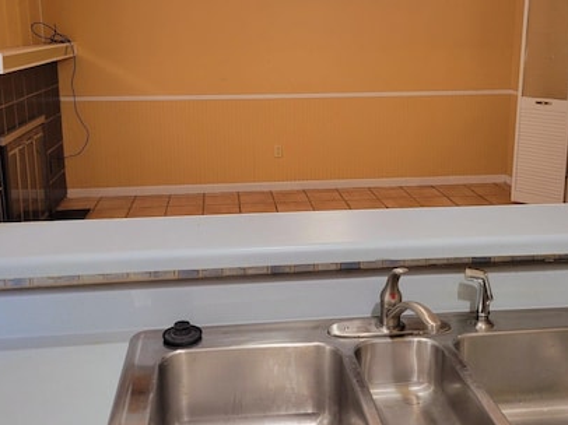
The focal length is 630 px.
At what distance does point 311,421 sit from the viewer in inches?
50.3

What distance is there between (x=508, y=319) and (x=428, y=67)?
4642mm

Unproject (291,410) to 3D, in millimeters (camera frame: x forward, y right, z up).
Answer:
(1292, 16, -394)

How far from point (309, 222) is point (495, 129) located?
4.85 meters

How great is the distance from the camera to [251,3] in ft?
17.7

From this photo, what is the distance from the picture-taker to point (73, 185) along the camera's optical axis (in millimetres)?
5633

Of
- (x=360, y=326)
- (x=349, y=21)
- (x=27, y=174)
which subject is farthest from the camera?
(x=349, y=21)

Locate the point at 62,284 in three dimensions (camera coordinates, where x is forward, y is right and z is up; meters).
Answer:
(1.33, -0.46, -0.15)

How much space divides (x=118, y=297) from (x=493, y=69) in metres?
5.16

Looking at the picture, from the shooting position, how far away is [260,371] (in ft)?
4.20

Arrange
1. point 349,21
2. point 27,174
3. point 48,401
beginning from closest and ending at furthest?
point 48,401 → point 27,174 → point 349,21

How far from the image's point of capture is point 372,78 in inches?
221

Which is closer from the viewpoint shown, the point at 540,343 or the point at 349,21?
the point at 540,343

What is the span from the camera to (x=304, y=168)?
575 cm

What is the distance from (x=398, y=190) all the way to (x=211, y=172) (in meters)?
1.70

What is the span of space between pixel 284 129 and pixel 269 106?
0.80 feet

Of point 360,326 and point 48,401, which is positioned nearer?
point 48,401

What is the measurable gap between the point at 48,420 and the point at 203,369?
1.00 feet

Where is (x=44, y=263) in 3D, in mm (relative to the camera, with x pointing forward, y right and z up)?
(1250, -467, -98)

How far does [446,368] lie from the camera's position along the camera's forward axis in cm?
125

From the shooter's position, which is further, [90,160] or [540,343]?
[90,160]

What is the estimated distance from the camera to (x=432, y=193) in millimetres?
5633

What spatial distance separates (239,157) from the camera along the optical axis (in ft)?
18.6
